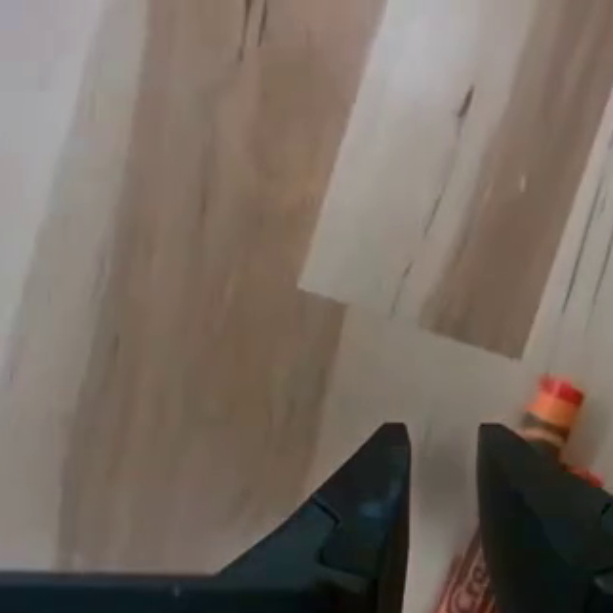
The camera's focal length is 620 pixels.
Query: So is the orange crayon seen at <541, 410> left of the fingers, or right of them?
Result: right
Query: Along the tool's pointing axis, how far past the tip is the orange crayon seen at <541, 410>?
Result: 0.009 m
